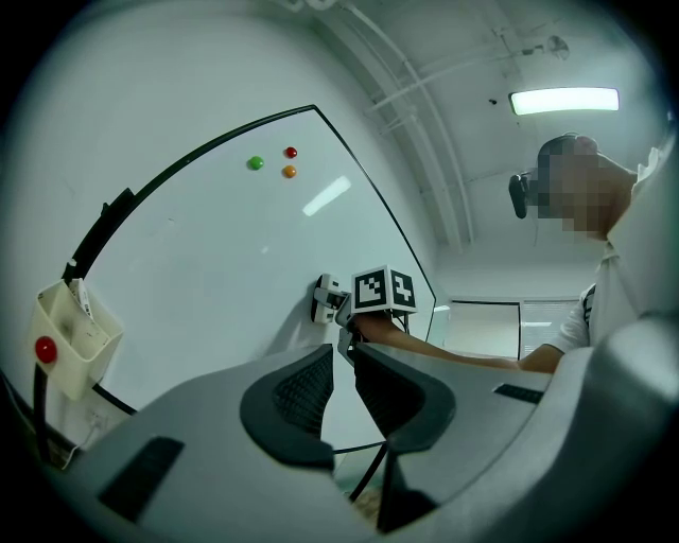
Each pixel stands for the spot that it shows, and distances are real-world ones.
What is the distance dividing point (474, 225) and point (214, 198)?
10.187 ft

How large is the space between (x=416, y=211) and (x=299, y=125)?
1952mm

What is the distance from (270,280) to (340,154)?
0.448 meters

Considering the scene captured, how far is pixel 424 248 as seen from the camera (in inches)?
82.88

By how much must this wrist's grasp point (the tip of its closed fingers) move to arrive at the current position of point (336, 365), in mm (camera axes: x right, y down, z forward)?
(-25, 208, 291)

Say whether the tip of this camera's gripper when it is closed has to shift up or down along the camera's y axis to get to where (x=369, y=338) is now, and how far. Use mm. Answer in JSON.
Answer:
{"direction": "down", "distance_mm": 51}

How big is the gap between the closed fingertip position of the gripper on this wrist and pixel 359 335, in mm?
151

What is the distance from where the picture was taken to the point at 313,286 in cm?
37.4

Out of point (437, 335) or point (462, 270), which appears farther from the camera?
point (462, 270)

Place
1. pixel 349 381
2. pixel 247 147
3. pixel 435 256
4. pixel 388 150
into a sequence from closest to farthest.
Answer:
1. pixel 247 147
2. pixel 349 381
3. pixel 388 150
4. pixel 435 256

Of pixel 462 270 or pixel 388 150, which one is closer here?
pixel 388 150

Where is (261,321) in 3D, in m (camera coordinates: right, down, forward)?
(-0.160, 0.102, 0.287)

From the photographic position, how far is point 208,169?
8.72 inches

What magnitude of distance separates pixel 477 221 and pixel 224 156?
3.050 meters

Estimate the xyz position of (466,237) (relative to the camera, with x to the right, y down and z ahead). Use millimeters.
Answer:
(2086, -560, 2299)

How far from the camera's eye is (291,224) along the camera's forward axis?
1.122 ft

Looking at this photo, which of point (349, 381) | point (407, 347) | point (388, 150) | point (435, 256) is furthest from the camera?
point (435, 256)

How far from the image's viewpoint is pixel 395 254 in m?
0.640

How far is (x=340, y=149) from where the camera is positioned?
1.503 ft

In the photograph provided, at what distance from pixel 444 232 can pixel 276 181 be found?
9.495 ft

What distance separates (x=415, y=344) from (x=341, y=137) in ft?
2.088

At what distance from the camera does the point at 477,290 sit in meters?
1.882

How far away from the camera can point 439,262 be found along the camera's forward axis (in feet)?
8.202

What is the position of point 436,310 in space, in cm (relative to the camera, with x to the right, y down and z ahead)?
(100.9, 43.5, 156.3)

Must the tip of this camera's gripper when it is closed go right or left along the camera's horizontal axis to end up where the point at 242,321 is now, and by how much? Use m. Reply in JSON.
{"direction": "left", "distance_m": 0.195}

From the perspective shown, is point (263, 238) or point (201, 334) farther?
point (263, 238)

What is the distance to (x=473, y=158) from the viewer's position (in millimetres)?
1437
